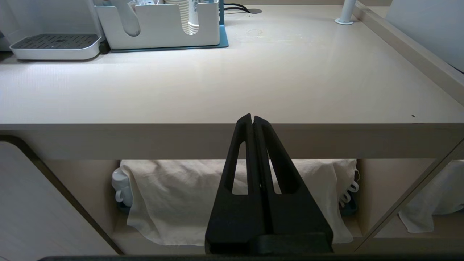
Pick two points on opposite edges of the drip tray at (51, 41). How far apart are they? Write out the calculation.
Physical span ~ 18.0 cm
Endpoints: (19, 41), (95, 41)
Apparent span = 95 - 19 = 76 px
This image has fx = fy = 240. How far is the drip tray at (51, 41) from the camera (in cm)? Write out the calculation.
Distance from the camera = focal length * physical span / apparent span = 240 * 18.0 / 76 = 56.8 cm
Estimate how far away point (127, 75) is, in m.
0.500
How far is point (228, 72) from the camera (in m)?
0.508
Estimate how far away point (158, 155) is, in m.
0.443
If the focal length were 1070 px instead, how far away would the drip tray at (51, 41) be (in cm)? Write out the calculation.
Distance from the camera = focal length * physical span / apparent span = 1070 * 18.0 / 76 = 253.4 cm
